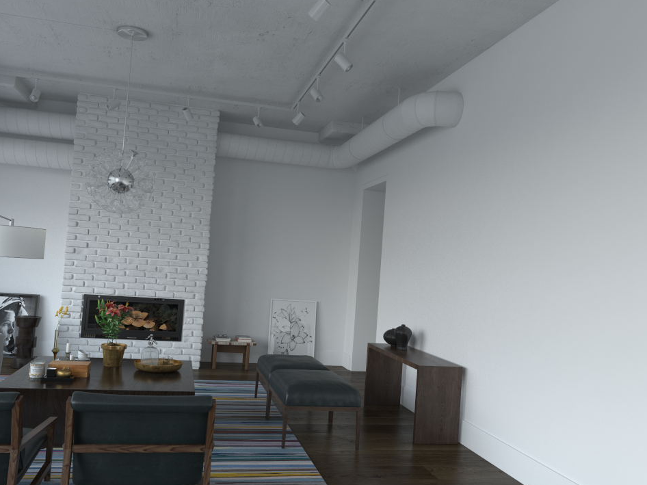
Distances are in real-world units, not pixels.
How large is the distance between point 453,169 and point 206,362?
433 cm

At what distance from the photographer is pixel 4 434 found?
8.83 ft

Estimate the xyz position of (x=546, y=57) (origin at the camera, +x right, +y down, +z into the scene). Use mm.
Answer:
(1523, -1259, 4143)

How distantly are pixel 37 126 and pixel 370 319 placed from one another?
479 cm

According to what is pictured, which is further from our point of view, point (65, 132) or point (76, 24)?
point (65, 132)

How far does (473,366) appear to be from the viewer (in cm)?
480

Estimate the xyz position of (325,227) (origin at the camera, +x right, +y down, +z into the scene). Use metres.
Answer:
(0.02, -0.21, 8.47)

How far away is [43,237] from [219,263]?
160 inches

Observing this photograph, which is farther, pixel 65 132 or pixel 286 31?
pixel 65 132

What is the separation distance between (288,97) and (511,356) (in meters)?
3.92

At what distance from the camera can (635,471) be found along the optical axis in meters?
3.06

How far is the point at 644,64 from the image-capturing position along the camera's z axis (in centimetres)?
323

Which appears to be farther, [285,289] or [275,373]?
[285,289]

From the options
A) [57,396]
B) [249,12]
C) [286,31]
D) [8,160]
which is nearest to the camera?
[57,396]

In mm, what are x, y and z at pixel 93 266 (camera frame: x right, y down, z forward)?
(-2729, 284, 7202)

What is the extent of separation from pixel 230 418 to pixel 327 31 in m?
3.29

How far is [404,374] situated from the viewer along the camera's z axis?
621 centimetres

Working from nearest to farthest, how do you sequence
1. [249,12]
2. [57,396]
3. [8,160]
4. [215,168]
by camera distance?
1. [57,396]
2. [249,12]
3. [8,160]
4. [215,168]

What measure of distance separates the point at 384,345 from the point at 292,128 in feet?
11.9

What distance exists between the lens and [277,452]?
169 inches

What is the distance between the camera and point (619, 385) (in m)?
3.22

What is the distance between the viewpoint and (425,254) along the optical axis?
5919 millimetres

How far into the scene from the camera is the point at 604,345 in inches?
132
